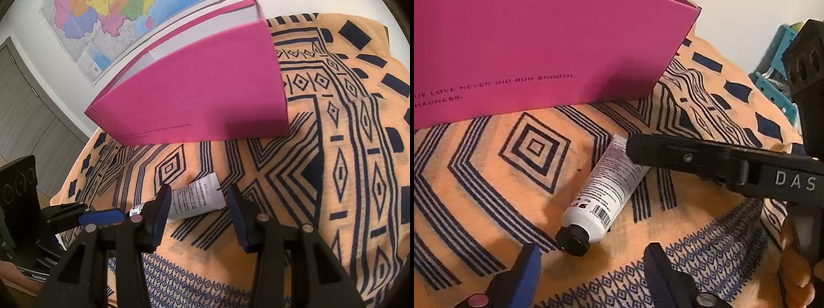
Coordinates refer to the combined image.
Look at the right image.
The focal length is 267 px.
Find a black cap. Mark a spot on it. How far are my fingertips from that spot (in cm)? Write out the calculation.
Where the fingertips would meet: pixel (592, 250), depth ≈ 13.1 cm
Black cap: pixel (573, 240), depth ≈ 12.8 cm
Ahead = object depth - fingertip depth = 12.8 - 13.1 = -0.3 cm
Right of the fingertips ≈ -0.9 cm
Down from the fingertips ≈ -0.6 cm
Straight-line distance = √(ahead² + right² + down²) = √((-0.3)² + (-0.9)² + (-0.6)²) = 1.1 cm
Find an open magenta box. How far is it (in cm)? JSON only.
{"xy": [487, 58], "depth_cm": 13.8}
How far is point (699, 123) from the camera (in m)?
0.254
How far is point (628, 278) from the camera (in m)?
0.140
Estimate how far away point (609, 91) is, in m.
0.219
